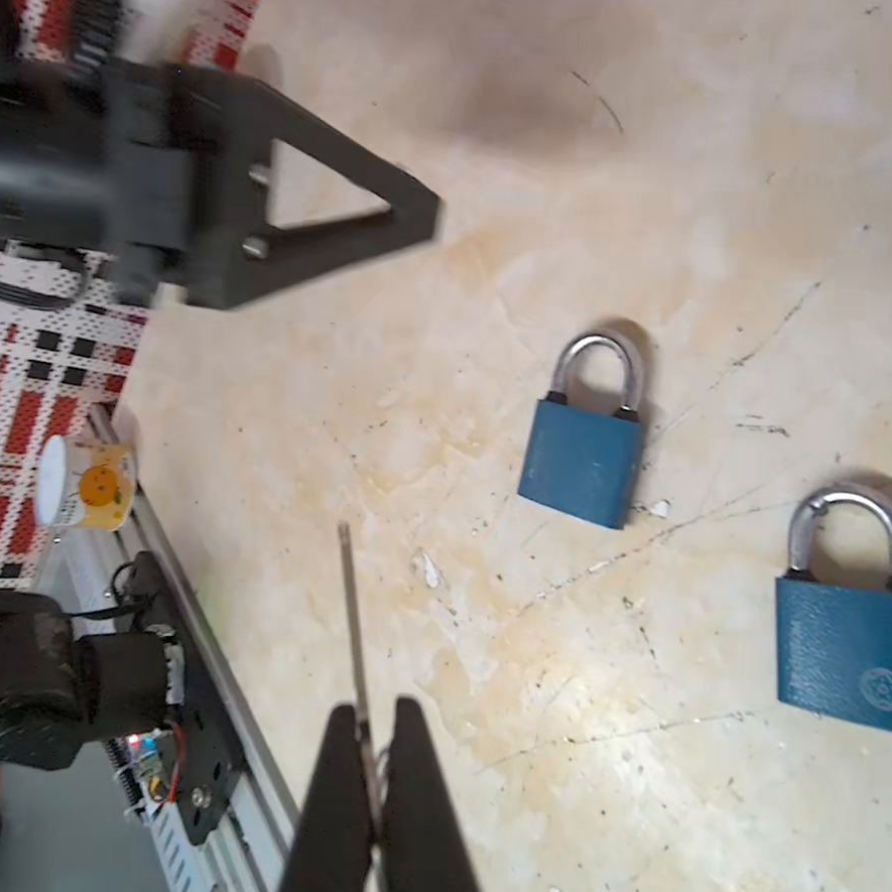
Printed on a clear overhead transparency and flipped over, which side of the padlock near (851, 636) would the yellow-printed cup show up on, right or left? Right.
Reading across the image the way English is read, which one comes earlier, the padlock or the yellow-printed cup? The yellow-printed cup.
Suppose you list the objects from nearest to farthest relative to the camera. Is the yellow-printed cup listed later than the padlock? Yes.
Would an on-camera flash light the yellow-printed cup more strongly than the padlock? No.
